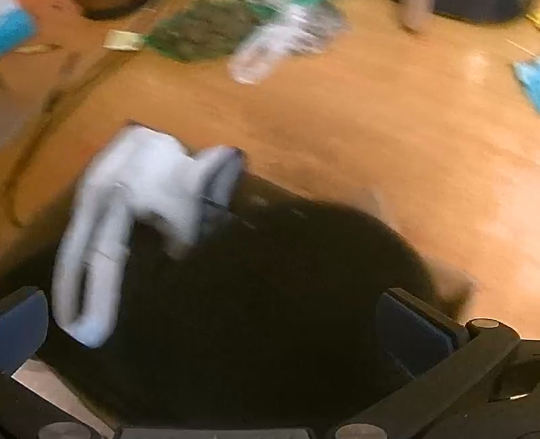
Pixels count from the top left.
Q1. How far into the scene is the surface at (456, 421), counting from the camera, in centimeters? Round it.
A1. around 7 cm

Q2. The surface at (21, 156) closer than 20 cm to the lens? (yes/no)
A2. no

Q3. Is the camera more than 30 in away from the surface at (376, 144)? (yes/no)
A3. no

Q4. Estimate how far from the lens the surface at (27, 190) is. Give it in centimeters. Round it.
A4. around 53 cm

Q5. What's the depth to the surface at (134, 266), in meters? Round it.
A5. around 0.25 m

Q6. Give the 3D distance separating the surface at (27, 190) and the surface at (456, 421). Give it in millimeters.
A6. around 560 mm

